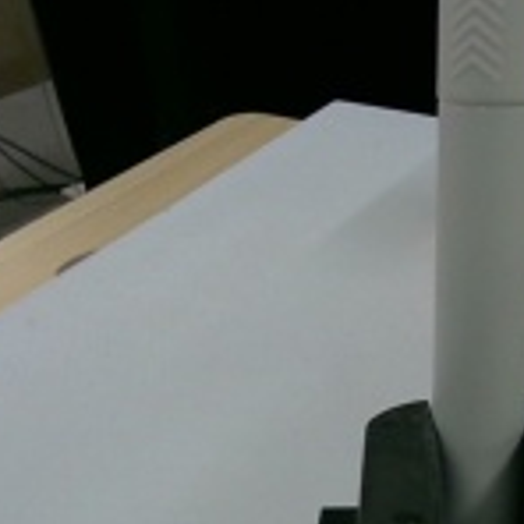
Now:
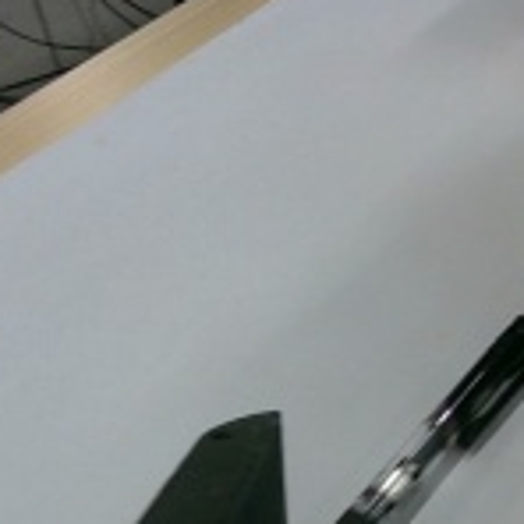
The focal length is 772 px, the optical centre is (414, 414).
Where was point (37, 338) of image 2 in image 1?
out of view
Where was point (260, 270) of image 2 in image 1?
[197, 461]
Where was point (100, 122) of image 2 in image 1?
[28, 304]
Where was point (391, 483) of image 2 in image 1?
out of view
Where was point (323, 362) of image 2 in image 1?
out of view
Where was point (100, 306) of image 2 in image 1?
[34, 498]
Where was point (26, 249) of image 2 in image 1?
out of view
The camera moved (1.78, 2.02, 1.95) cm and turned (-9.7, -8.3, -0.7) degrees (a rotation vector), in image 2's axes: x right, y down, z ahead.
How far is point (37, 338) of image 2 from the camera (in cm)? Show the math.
Same point in image 1: out of view, so can't triangulate
Estimated depth ≈ 28.0 cm
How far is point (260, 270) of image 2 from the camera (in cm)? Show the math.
Same point in image 1: (197, 461)
Lens distortion: small
Without the rotation = (197, 461) rotated by (9.7, 8.3, 0.7) degrees = (314, 328)
Disparity in y = 328 - 270 = 58 px
Pixels from centre = 328 - 414 = -86 px
Depth = (focal length × move down - pixels from centre × move ahead) / disparity = (772 × 2.02 - (-86) × 1.95) / 58 = (1559.44 - (-167.7)) / 58 = 1727.14 / 58 = 29.8 cm
